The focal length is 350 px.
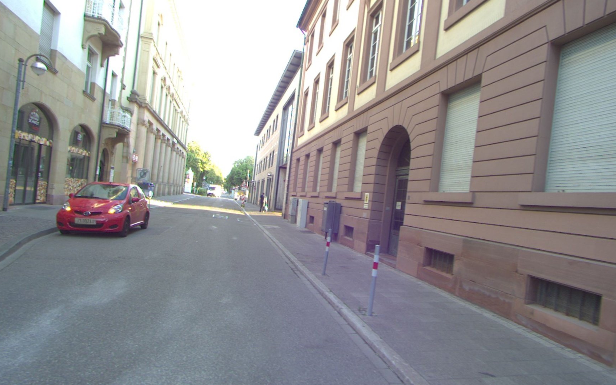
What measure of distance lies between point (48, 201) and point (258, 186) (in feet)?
117

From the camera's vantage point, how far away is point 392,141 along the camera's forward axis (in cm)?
1072

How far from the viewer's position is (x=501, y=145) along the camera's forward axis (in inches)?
238

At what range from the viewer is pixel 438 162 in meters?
7.97

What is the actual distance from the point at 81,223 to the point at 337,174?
9816 mm

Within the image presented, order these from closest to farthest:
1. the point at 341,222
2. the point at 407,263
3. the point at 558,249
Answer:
the point at 558,249 → the point at 407,263 → the point at 341,222

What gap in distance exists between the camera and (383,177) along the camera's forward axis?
11011 millimetres

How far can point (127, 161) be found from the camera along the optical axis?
26.1 metres

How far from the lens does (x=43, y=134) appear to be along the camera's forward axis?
14175 millimetres

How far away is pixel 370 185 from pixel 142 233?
7.22 meters

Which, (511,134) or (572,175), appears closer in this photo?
(572,175)

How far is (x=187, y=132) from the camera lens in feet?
189

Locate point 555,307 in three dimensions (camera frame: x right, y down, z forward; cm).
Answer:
(344, 154, 491)

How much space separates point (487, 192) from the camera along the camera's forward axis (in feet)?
20.4

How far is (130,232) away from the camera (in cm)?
1059

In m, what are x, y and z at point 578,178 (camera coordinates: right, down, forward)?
(3.71, -0.18, 4.92)

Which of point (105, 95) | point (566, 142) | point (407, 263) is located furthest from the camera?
point (105, 95)

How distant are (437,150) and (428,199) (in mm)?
1092

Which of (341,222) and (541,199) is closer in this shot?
(541,199)

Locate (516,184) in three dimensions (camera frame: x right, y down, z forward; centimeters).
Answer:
(328, -12, 562)

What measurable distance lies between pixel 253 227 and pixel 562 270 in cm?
1441

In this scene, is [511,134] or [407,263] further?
[407,263]

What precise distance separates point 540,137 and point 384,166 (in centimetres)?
576
